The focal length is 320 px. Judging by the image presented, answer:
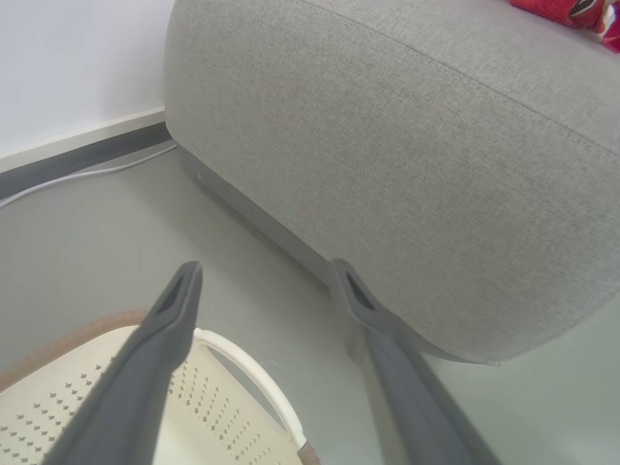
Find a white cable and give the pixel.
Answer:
(19, 195)

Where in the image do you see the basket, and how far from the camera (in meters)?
(219, 401), 0.248 meters

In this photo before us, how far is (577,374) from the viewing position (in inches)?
20.89

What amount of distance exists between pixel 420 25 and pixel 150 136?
1.720ft

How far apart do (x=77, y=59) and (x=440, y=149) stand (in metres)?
0.51

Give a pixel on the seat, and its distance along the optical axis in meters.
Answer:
(439, 161), 0.261 meters

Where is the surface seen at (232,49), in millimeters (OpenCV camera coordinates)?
(-80, -193, 328)

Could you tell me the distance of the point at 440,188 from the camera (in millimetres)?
267

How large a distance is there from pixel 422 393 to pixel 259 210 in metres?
0.37

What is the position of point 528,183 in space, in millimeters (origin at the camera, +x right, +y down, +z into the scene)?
(156, -35, 240)

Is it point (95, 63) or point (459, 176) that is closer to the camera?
point (459, 176)

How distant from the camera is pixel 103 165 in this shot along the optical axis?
0.54 metres

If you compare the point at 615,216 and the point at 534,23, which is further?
the point at 534,23

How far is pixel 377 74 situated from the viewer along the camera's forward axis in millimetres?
270

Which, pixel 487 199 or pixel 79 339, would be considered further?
pixel 487 199

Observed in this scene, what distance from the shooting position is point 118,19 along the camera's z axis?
17.21 inches

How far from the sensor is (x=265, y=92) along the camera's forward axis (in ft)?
1.06

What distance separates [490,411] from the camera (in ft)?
1.44

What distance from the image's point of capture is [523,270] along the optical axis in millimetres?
260

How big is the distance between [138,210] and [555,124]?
522 mm
